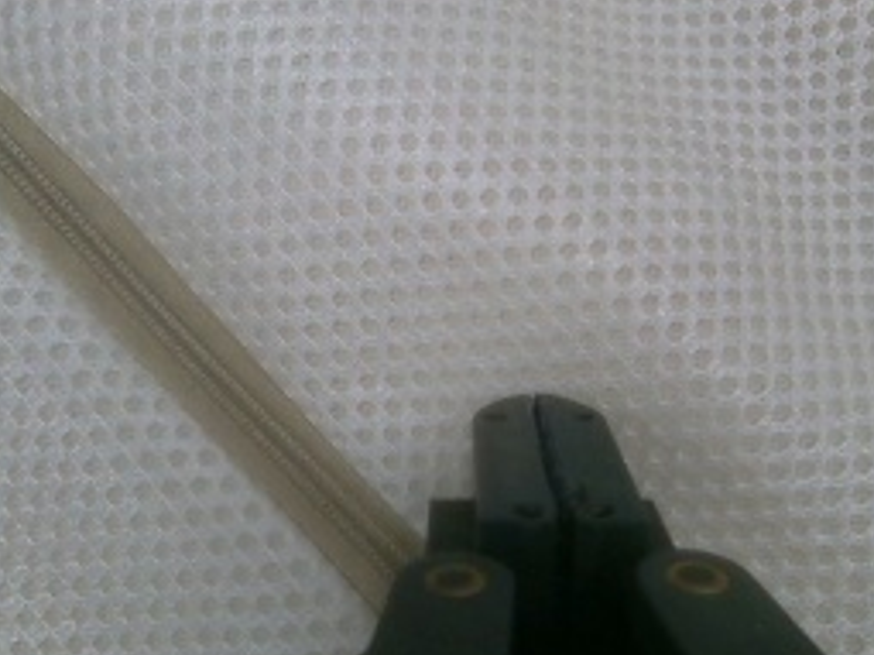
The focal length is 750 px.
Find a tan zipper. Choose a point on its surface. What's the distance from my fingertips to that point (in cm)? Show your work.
Where the fingertips would meet: at (523, 451), depth ≈ 11.2 cm
Tan zipper: at (207, 365), depth ≈ 10.0 cm
Forward = object depth − fingertip depth = 10.0 − 11.2 = -1.2 cm
Right of the fingertips ≈ -4.3 cm
Down from the fingertips ≈ -1.2 cm
Distance = √(forward² + right² + down²) = √((-1.2)² + (-4.3)² + (-1.2)²) = 4.6 cm
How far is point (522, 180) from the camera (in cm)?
11.8
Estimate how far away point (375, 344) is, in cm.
9.8
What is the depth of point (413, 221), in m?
0.106
